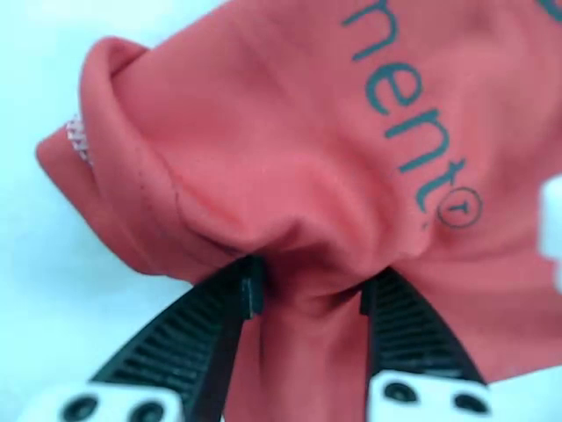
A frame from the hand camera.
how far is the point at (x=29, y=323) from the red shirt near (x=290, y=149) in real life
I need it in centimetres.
Just about 9.8cm.
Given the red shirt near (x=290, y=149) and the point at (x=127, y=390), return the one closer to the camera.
Going with the point at (x=127, y=390).
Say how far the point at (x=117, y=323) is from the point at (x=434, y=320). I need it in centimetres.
Estimated: 9.5cm.
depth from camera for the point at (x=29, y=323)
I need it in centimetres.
About 12.5cm from the camera.
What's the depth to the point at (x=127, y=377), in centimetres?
8.2cm or so.
